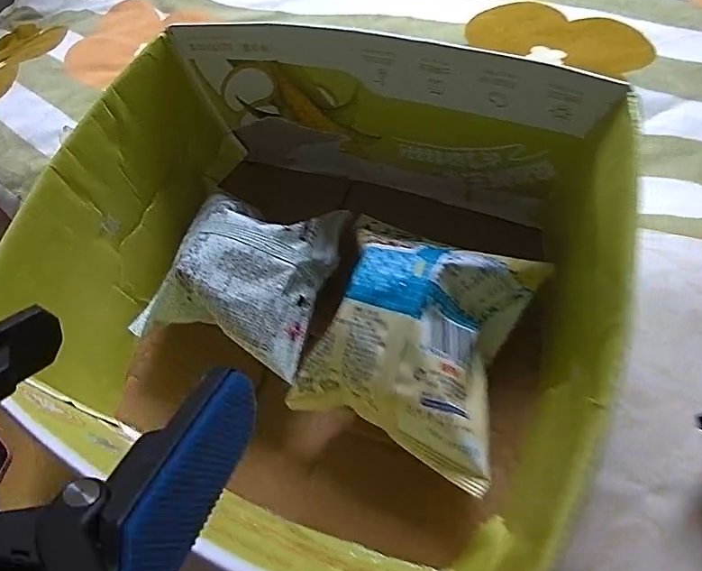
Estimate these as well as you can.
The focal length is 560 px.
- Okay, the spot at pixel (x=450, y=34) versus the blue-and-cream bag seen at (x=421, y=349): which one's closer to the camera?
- The blue-and-cream bag seen at (x=421, y=349).
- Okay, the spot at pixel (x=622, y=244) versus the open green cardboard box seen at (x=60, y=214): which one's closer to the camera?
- The spot at pixel (x=622, y=244).
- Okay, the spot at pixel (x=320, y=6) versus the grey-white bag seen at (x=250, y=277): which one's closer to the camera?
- The grey-white bag seen at (x=250, y=277).
